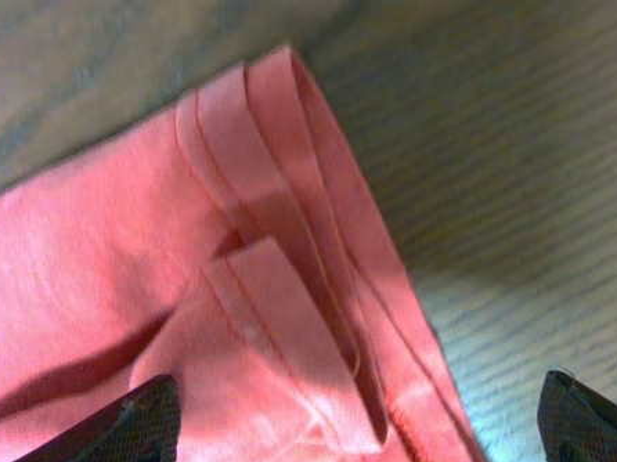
How far must the jaws travel forward to reach the level of the red cloth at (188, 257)? Measure in cm. Answer in JSON. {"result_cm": 4.3}
Report the horizontal and vertical correction that brings the gripper in line with the red cloth. Measure in cm. Answer in JSON. Use signs: + is left and down. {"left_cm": 4.8, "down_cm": -1.5}
